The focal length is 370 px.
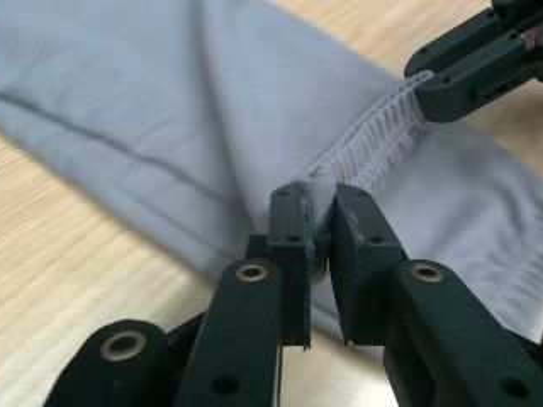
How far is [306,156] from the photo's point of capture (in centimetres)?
17.7

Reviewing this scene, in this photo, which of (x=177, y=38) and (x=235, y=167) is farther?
(x=177, y=38)

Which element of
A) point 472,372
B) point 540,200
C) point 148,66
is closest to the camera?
point 472,372

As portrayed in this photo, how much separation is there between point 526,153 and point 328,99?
112mm

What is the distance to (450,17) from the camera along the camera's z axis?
0.273m

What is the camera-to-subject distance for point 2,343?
121mm

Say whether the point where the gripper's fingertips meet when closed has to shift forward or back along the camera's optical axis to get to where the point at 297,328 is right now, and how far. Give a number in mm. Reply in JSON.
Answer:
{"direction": "back", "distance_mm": 33}

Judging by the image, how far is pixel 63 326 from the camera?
12.6cm

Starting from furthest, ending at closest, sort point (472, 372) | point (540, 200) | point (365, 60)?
1. point (365, 60)
2. point (540, 200)
3. point (472, 372)

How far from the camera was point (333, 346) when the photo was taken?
0.128 m

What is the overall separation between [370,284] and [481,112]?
0.601 feet

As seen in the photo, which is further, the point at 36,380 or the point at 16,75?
the point at 16,75

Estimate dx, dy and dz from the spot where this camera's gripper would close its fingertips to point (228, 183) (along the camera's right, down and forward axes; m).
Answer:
(-0.032, -0.016, 0.050)

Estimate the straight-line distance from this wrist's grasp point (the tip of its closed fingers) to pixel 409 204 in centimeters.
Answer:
7.5

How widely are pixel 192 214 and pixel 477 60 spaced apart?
0.128 metres

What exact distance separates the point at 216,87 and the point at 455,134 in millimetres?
131

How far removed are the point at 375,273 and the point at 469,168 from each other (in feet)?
0.453

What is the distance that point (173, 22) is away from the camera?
0.756ft

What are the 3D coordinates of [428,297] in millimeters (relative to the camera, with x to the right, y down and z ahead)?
(27, 16, 63)

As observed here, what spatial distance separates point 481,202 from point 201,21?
7.58 inches

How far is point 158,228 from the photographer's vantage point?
0.488ft

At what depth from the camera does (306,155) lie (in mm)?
178

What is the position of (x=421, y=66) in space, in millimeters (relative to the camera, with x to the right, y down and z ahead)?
(66, -60, 159)

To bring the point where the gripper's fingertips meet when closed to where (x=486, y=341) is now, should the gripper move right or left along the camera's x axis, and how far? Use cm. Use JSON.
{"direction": "right", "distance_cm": 1.8}

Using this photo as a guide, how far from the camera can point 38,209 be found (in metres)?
0.149

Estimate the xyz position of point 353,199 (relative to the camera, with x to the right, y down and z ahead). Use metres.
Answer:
(0.021, -0.001, 0.094)

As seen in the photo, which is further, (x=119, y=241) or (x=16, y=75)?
(x=16, y=75)
